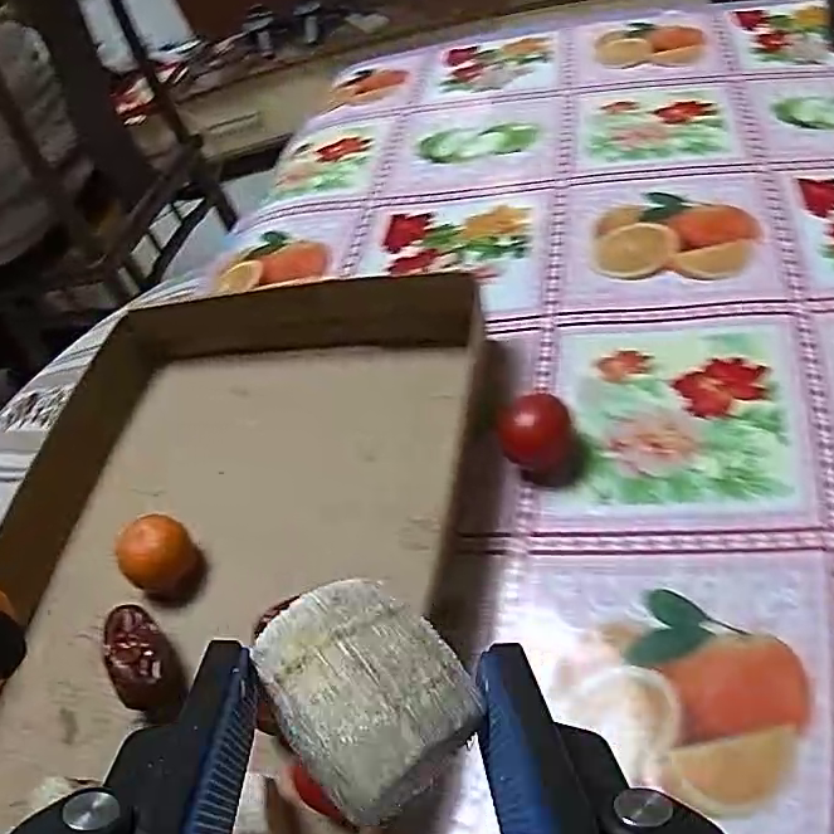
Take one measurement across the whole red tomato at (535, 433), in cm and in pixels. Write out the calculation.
Real size ≈ 3.2 cm
Opposite edges: (527, 394), (545, 474)
Apparent size = √((545 - 527)² + (474 - 394)²) = 82 px
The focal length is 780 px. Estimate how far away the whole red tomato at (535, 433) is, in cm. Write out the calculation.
Depth = focal length · real size / apparent size = 780 · 3.2 / 82 = 30.4 cm
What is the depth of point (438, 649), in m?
0.114
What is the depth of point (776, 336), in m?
0.306
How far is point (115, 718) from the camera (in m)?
0.296
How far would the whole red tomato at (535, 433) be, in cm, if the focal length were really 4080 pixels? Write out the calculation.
Depth = focal length · real size / apparent size = 4080 · 3.2 / 82 = 159.2 cm
